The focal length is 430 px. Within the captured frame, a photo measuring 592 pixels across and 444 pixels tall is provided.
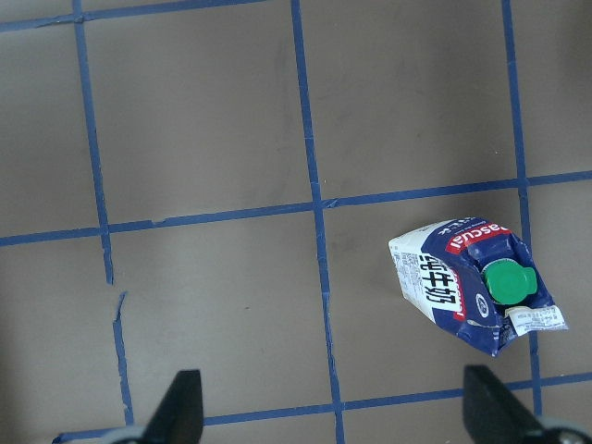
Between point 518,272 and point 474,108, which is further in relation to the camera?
point 474,108

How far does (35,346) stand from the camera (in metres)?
0.488

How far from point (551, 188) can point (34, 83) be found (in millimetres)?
590

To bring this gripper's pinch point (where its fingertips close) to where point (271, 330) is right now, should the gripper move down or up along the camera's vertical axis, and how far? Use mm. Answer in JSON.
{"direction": "down", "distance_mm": 65}

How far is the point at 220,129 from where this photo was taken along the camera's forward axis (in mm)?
478

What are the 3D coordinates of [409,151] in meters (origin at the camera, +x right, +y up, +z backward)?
(0.126, 0.081, -0.482)

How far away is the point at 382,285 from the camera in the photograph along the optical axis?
0.491 meters

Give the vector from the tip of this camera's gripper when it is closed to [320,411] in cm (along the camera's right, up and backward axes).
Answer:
(1.5, -16.1, -33.8)

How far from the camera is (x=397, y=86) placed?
477 mm

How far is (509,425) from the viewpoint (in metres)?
0.113

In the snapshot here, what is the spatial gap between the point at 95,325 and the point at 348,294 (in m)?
0.290

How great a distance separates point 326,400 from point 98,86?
0.438 meters

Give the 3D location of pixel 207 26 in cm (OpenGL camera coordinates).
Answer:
(-9.8, 21.6, -47.1)

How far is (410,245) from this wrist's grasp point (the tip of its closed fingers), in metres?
0.278

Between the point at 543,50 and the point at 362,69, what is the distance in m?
0.203

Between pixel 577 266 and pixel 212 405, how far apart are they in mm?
450

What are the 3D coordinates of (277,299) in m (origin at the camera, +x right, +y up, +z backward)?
(-0.023, -0.087, -0.490)

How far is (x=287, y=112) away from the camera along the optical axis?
478 mm

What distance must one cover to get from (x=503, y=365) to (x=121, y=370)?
1.448 feet

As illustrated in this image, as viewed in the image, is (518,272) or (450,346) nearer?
(518,272)

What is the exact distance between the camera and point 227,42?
0.472m

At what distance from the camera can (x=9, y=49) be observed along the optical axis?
1.544ft

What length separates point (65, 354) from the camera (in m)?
0.489

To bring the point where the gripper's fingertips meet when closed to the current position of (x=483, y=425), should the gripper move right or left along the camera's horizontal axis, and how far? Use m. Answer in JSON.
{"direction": "right", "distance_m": 0.044}

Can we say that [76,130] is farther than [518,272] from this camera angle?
Yes
